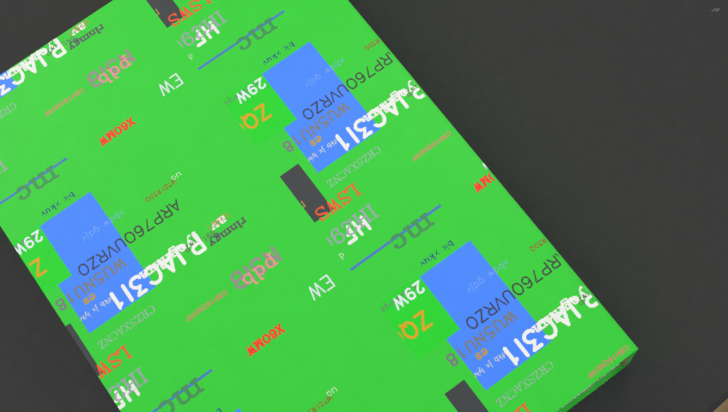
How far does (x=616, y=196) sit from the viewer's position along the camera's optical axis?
0.450m

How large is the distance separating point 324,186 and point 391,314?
54 mm

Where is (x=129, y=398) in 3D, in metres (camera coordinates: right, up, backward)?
(-0.081, -0.067, -0.410)

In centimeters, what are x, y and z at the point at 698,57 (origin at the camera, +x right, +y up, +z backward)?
(13.1, 5.8, -46.6)

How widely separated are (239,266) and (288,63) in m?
0.081

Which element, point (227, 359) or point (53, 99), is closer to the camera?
point (227, 359)

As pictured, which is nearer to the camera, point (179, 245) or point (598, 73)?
point (179, 245)

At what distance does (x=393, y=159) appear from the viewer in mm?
431

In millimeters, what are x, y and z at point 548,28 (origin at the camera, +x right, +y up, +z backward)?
(74, 71, -475)

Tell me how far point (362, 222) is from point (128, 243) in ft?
0.279

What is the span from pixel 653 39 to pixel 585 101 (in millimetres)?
38

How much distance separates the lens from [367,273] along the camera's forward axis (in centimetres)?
41.8

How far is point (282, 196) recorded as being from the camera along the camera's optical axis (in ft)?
1.410

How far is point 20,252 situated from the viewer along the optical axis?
0.431 metres

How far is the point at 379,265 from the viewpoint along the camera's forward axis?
16.47 inches

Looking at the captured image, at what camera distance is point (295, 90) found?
17.45 inches

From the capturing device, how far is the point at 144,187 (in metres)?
0.435

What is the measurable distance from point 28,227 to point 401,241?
13.7 cm

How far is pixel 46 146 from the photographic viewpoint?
0.444m

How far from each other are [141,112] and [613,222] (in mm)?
182
